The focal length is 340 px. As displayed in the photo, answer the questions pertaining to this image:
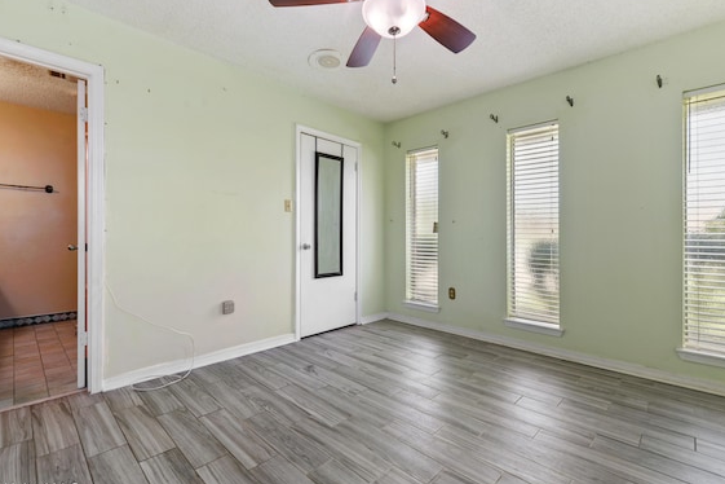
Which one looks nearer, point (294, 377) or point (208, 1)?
point (208, 1)

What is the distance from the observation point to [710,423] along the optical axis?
187 centimetres

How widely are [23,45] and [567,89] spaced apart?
3.92 m

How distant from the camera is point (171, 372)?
273cm

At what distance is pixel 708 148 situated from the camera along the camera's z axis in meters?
2.28

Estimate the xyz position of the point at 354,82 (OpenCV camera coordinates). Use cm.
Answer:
(-6, -152, 324)

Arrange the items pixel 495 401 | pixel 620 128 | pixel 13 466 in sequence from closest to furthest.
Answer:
pixel 13 466 < pixel 495 401 < pixel 620 128

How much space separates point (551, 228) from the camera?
3.02 metres

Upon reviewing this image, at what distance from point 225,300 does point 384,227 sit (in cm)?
219

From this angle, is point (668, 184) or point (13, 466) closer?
point (13, 466)

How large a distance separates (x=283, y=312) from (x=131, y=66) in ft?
7.68

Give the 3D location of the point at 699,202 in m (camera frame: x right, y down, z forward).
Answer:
(2.41, -0.28, 2.30)

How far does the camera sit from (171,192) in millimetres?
2731

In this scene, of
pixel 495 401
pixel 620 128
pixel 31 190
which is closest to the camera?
pixel 495 401

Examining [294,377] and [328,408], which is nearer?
[328,408]

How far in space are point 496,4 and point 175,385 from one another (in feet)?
11.1

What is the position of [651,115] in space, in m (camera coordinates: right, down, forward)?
(2.20, -0.96, 2.46)

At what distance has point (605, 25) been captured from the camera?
2260mm

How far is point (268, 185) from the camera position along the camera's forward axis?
3300 millimetres

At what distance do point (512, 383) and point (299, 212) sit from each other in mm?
2447

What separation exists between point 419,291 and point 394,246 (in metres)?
0.65

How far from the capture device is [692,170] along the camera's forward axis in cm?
233

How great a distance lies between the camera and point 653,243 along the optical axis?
2475 mm
